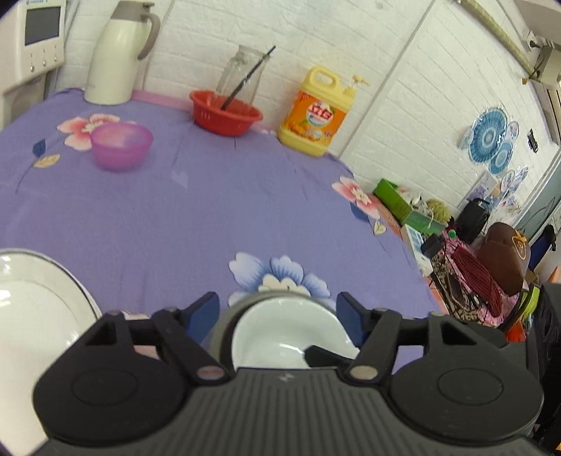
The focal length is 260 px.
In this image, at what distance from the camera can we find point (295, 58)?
0.60m

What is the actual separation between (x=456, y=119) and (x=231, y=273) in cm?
104.7

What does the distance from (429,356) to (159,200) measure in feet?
1.08

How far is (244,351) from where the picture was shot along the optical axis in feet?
0.62

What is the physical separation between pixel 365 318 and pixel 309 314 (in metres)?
0.12

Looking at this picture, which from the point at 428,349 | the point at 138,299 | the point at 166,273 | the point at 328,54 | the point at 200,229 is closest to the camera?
the point at 428,349

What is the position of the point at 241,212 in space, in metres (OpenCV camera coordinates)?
(-0.068, -0.030, 0.368)

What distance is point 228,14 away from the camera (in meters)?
0.47

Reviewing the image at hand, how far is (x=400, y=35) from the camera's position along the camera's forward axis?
0.58 metres

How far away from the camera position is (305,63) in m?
0.61

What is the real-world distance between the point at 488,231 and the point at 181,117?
1550mm

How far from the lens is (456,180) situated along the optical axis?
1.07 meters

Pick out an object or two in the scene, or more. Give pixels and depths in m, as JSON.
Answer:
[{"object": "steel bowl", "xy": [224, 326], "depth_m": 0.178}]

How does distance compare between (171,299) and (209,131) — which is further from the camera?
(209,131)

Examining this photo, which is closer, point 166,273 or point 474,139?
point 166,273

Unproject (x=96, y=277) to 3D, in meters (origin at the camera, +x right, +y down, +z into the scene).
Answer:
(-0.178, 0.041, 0.191)

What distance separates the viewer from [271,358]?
0.21 metres

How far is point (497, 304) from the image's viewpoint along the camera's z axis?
29.21 inches
